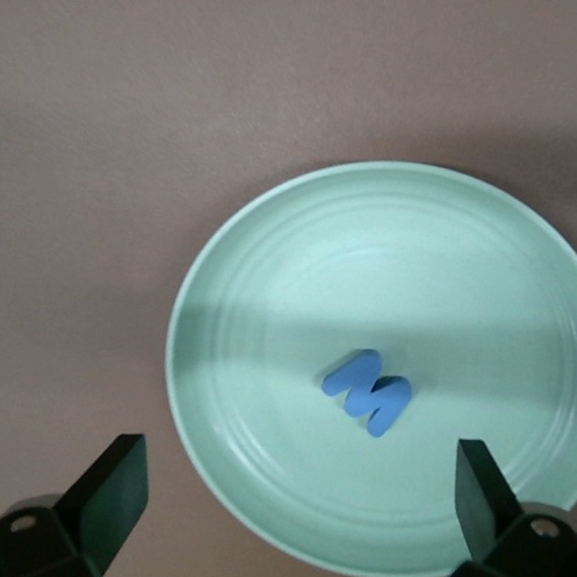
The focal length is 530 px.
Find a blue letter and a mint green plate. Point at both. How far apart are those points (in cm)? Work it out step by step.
Blue letter: pixel (368, 391), depth ≈ 25.1 cm
Mint green plate: pixel (466, 262), depth ≈ 23.4 cm
Gap across the image ≈ 7.5 cm
Depth gap = 25.1 - 23.4 = 1.7 cm
Straight-line distance = sqrt(gap across the image^2 + depth gap^2) = sqrt(7.5^2 + 1.7^2) = 7.7 cm
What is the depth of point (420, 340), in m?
0.25
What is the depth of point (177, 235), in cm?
25.8
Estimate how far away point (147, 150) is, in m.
0.25
